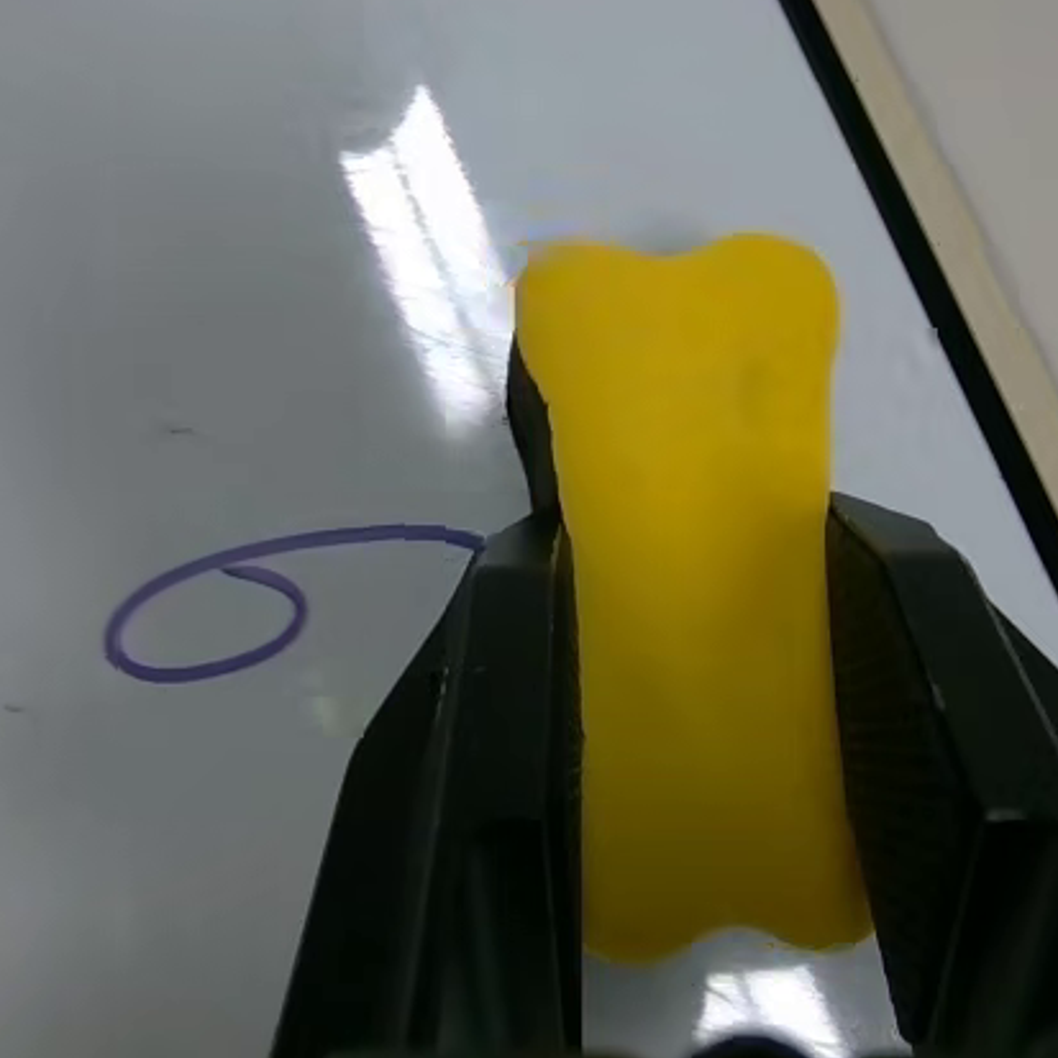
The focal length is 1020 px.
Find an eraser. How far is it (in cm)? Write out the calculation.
Position in the image: (692, 582)
Edge pixels: (672, 253), (710, 931)
Size in the image = sqrt((710 - 672)^2 + (931 - 253)^2) = 679 px
Real size: about 6.2 cm
Distance from the camera = focal length * real size / size in the image = 1020 * 6.2 / 679 = 9.3 cm
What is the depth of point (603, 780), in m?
0.09
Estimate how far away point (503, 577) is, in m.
0.08
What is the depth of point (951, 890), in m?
0.07
